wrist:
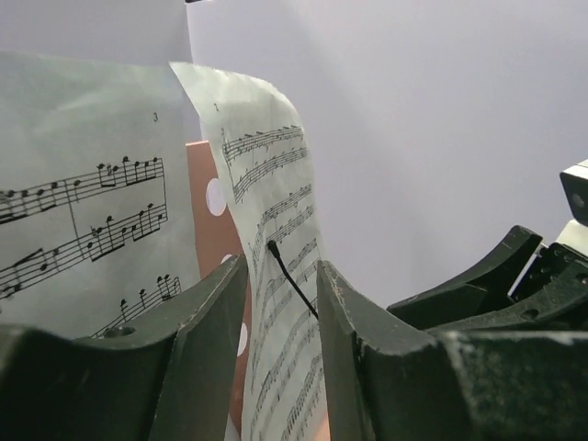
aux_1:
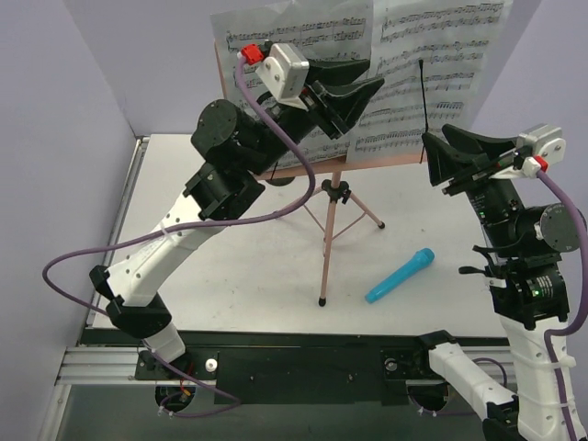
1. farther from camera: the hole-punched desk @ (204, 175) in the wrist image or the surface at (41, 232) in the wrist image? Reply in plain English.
It's the hole-punched desk @ (204, 175) in the wrist image.
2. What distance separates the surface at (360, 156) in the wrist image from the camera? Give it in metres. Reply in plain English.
Looks like 0.660 meters.
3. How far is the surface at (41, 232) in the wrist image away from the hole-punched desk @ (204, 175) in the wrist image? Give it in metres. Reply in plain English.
roughly 0.089 meters
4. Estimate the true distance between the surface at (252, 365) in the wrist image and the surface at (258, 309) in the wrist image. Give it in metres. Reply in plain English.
The distance is about 0.035 meters.
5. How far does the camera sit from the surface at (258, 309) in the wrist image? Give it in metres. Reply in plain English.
0.236 meters from the camera.
